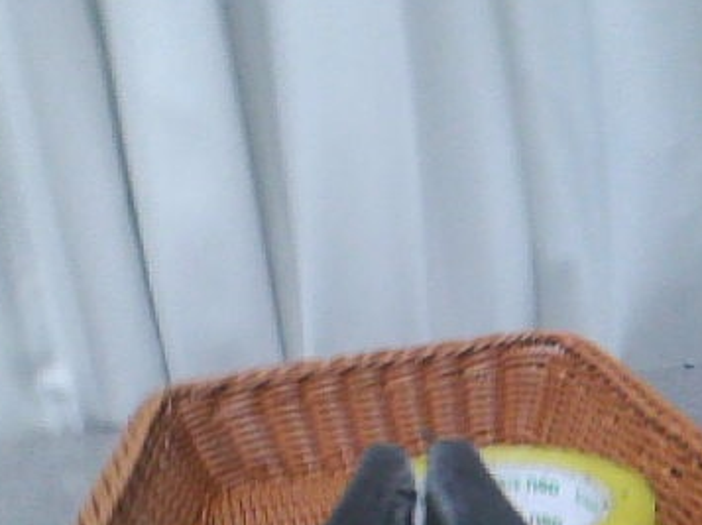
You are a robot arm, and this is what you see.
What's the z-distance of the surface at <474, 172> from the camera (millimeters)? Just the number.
670
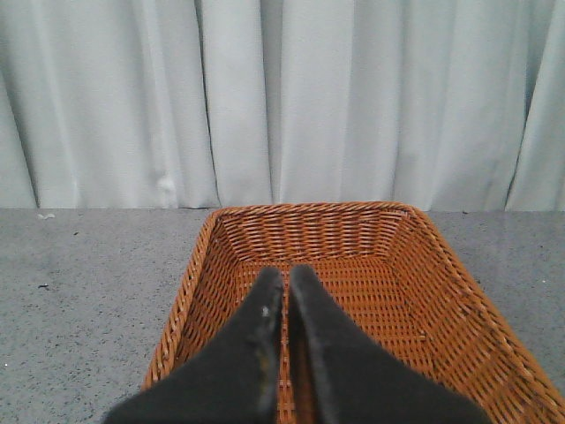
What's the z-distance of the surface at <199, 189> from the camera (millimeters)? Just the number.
656
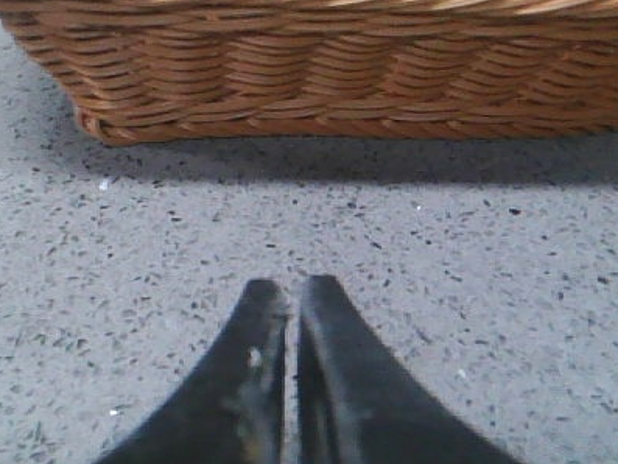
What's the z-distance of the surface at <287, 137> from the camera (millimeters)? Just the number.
237
